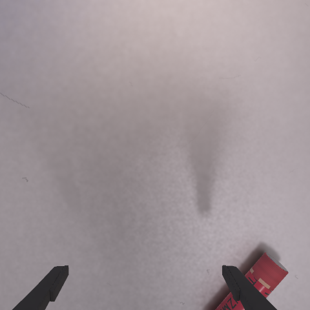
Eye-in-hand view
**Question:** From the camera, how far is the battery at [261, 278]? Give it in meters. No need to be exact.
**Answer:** Approximately 0.15 meters.

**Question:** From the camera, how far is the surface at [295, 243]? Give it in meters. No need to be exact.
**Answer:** Approximately 0.17 meters.

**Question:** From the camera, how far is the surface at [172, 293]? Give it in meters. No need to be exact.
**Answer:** Approximately 0.17 meters.

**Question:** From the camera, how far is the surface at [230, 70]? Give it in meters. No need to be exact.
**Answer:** Approximately 0.15 meters.

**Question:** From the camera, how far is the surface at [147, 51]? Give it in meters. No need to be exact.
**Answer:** Approximately 0.15 meters.

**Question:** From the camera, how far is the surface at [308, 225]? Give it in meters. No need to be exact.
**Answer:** Approximately 0.16 meters.

